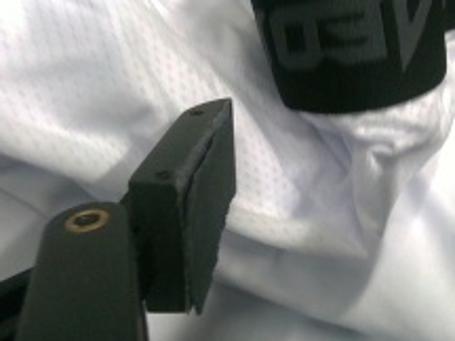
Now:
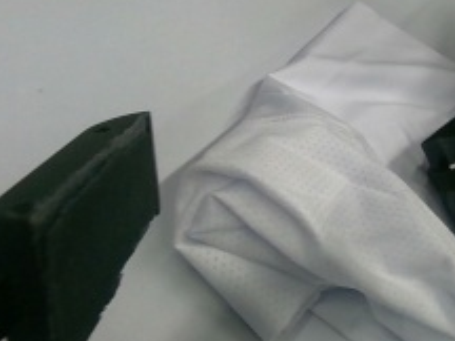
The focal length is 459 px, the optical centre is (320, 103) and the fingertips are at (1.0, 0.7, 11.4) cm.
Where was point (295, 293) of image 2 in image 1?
out of view
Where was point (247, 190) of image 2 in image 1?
out of view
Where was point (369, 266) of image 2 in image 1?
[21, 113]
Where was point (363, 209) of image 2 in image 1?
[28, 27]
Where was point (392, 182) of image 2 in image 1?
out of view
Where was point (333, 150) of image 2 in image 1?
out of view
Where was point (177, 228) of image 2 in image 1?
out of view
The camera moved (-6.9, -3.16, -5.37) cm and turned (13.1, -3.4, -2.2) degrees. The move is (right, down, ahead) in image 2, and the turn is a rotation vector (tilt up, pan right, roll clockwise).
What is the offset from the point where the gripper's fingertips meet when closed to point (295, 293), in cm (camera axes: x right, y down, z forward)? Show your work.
Match in image 1: out of view, so can't triangulate
Depth: about 14.8 cm
Right of the camera = (x - centre x) * depth / focal length = (295 - 320) * 14.8 / 459 = -0.8 cm
Down from the camera = (y - centre y) * depth / focal length = (293 - 103) * 14.8 / 459 = 6.1 cm
From the fingertips = (right, down, depth) - fingertips = (-0.8, 6.1, 14.8) - (1.0, 0.7, 11.4) = (-1.8, 5.4, 3.4) cm
Between the fingers? no
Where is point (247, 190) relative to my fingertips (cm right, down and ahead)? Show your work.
Match in image 1: out of view, so can't triangulate
Depth: about 14.3 cm
Right of the camera = (x - centre x) * depth / focal length = (247 - 320) * 14.3 / 459 = -2.3 cm
Down from the camera = (y - centre y) * depth / focal length = (190 - 103) * 14.3 / 459 = 2.7 cm
From the fingertips = (right, down, depth) - fingertips = (-2.3, 2.7, 14.3) - (1.0, 0.7, 11.4) = (-3.3, 2.0, 2.9) cm
Between the fingers? no
